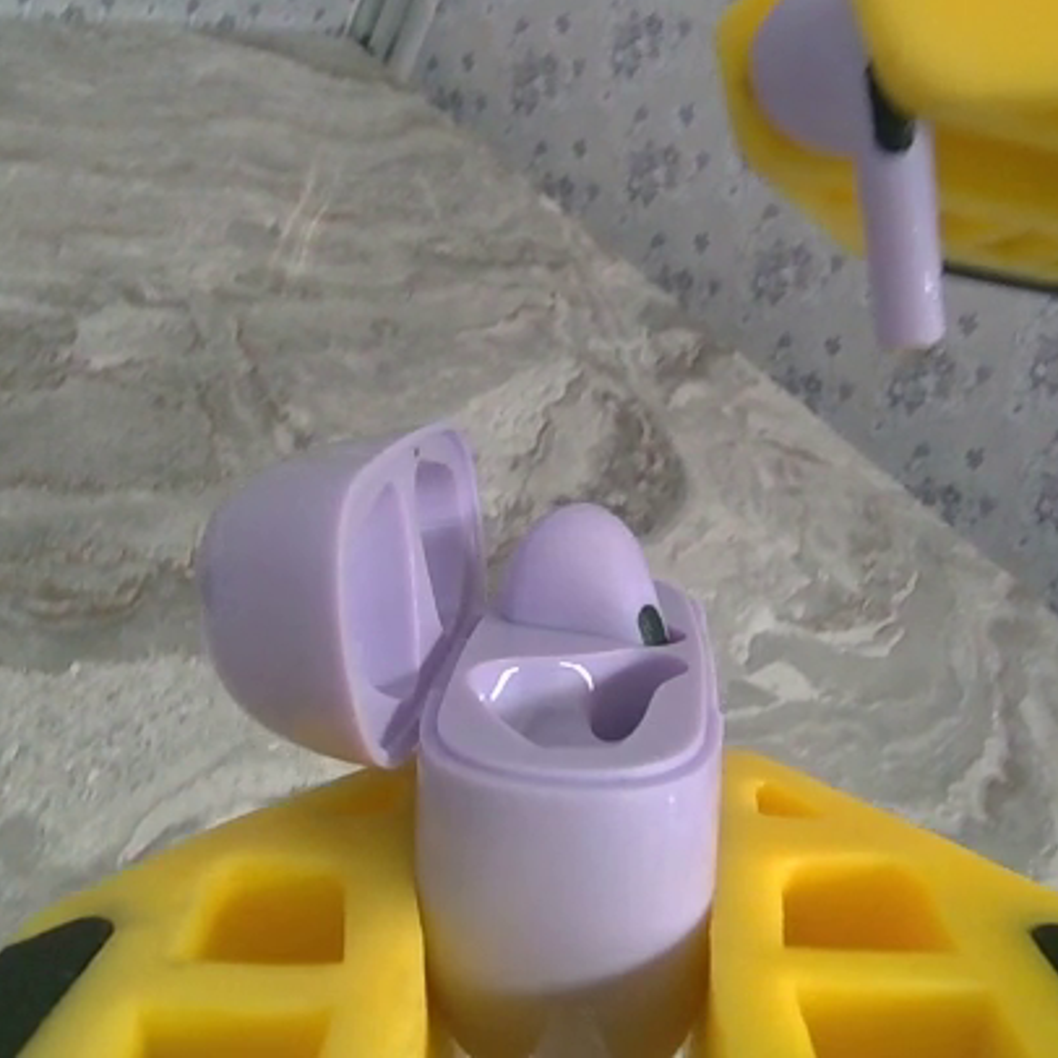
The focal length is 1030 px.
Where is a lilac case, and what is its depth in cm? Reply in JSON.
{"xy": [605, 934], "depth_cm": 6.3}
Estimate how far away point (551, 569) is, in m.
0.086
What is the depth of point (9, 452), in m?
0.323
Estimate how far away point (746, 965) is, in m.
0.064
